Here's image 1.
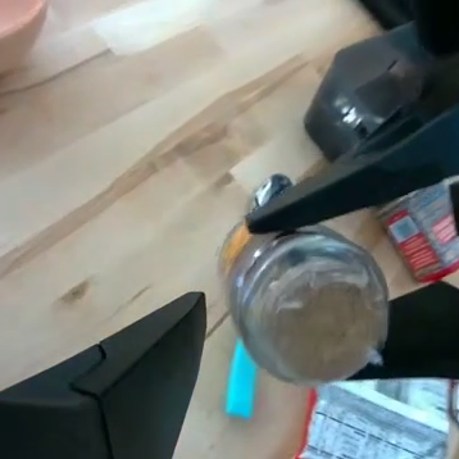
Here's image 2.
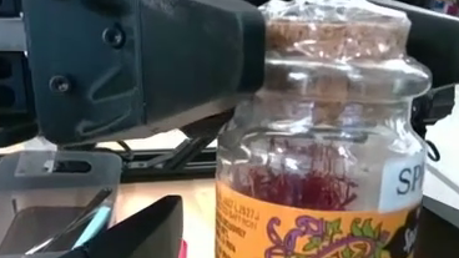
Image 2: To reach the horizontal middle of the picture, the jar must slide left.
